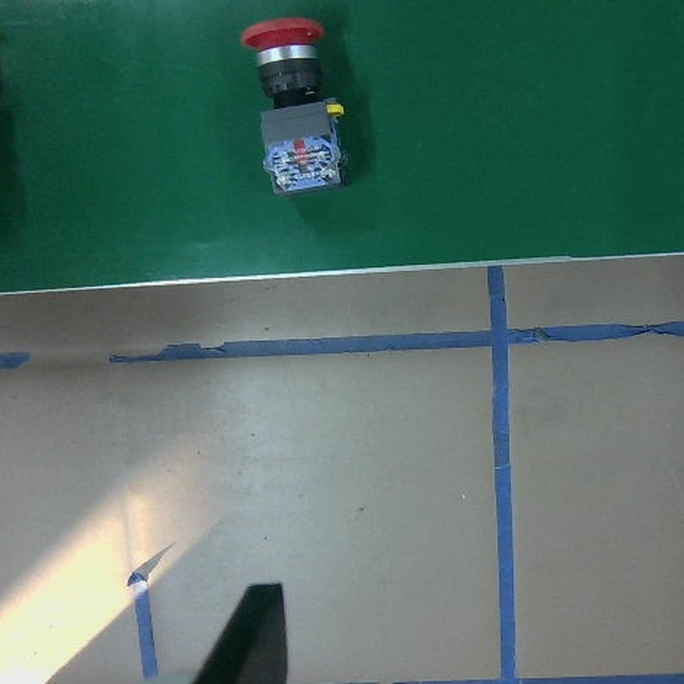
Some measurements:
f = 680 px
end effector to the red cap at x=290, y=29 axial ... 174 millimetres
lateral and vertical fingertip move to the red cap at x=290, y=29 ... Left 80 millimetres / up 188 millimetres
